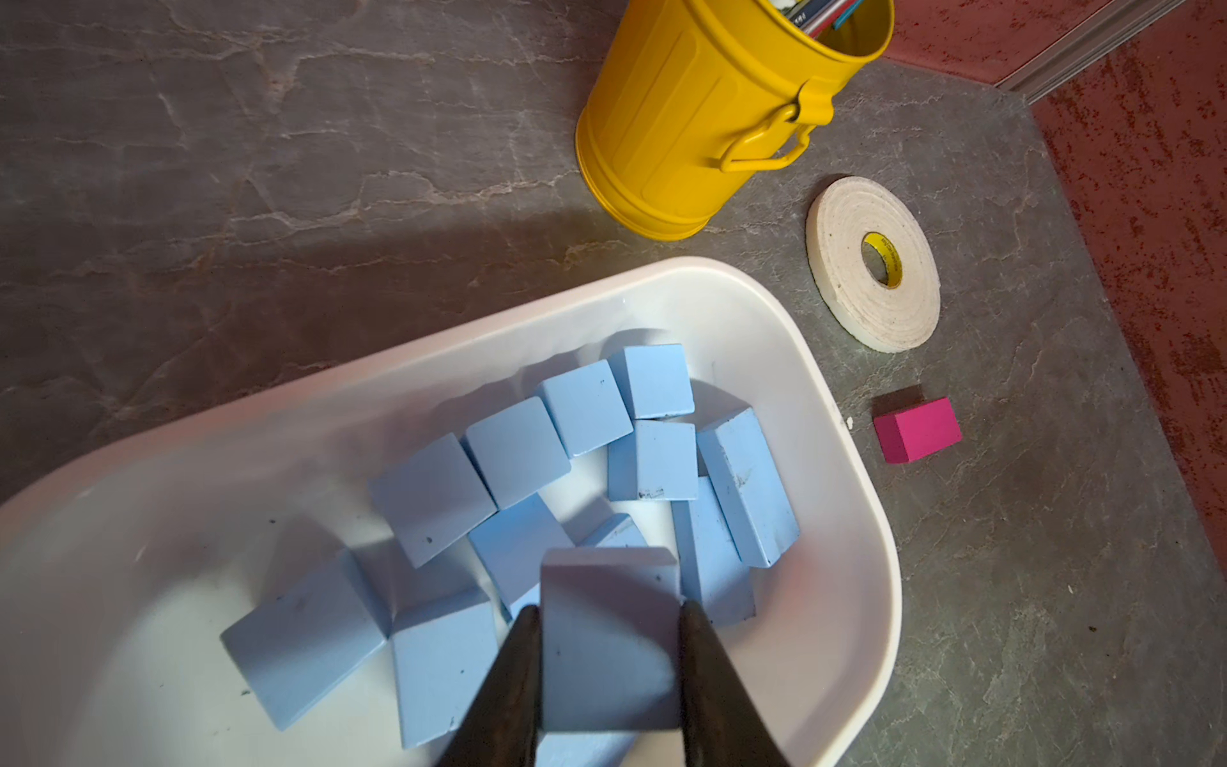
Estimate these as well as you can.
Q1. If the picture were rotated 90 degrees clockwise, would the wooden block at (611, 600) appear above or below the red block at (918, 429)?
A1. above

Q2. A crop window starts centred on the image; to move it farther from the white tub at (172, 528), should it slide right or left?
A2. right

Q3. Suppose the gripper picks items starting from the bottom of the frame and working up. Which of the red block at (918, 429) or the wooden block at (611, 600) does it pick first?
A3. the wooden block

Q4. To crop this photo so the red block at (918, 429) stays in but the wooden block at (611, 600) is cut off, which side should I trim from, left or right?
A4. left

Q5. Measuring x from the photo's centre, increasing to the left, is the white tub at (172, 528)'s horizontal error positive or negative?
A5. positive

